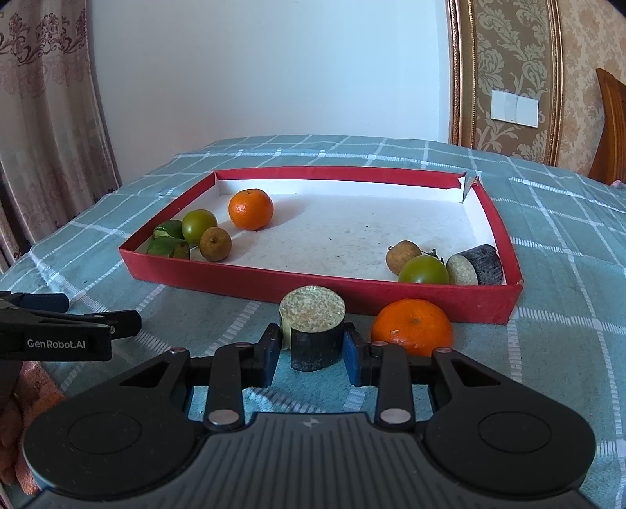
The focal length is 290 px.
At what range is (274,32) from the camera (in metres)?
0.663

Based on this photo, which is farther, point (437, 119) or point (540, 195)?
point (437, 119)

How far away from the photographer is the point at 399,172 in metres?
0.308

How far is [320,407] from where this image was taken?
0.136 meters

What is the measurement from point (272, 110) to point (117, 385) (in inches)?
35.38

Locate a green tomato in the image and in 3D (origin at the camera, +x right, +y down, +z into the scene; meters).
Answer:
(200,227), at (-0.101, -0.031, 0.252)

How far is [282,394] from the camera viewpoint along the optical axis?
5.65 inches

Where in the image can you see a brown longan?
[215, 243]

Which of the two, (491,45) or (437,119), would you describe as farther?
(437,119)

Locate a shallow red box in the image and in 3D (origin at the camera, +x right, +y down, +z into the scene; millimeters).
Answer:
(274, 280), at (-23, 12, 182)

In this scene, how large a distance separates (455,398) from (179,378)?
7.3cm

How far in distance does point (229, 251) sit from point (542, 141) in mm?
950

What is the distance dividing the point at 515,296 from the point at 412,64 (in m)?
0.806

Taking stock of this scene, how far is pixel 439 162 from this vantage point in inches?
17.19

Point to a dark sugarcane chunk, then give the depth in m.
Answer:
(475, 264), 0.164 m

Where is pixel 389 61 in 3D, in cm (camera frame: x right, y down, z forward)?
(22.7, -57.4, 67.6)

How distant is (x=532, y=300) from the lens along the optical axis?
0.175 m

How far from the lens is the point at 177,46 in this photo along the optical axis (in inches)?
27.27

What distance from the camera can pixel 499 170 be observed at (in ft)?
1.335

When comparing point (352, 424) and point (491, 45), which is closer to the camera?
point (352, 424)

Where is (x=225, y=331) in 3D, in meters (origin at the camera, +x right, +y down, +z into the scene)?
(-0.056, 0.046, 0.185)
